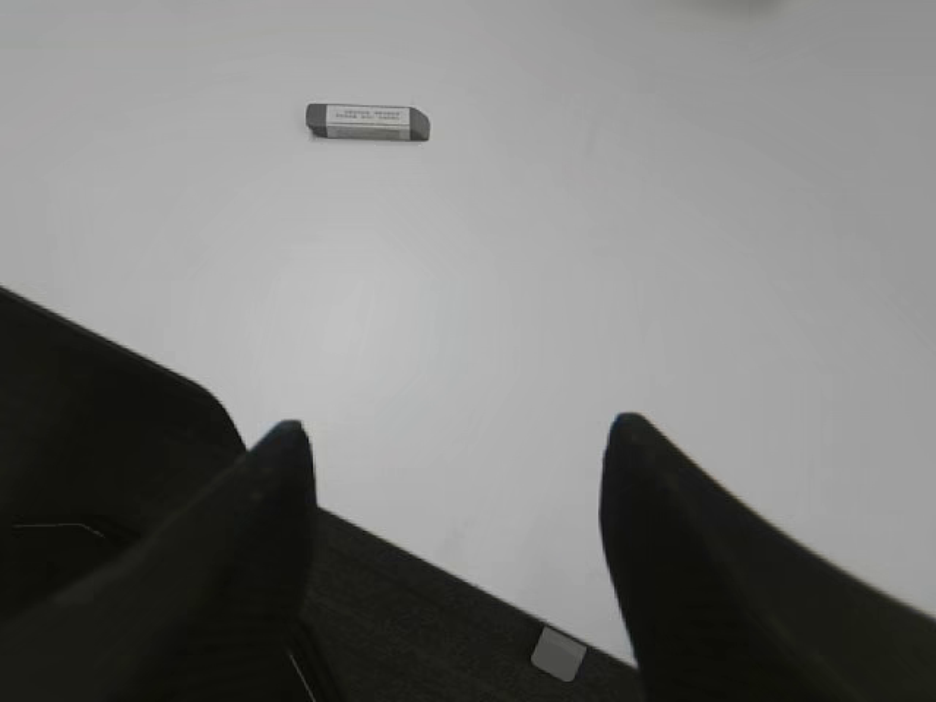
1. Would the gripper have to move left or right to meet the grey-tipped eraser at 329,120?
Left
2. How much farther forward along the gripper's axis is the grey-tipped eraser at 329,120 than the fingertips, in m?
0.287 meters
